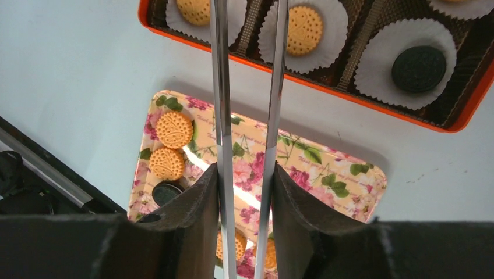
Tap the dark cookie at x=419, y=66 on its right side, camera view. Does the dark cookie at x=419, y=66 end up closer or farther, relative to the golden cookie at x=173, y=126? Answer in JSON.
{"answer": "closer"}
In the camera's view, should the gripper head right or left to get from the dark cookie at x=419, y=66 to the golden cookie at x=173, y=126? Answer in JSON.
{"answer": "left"}
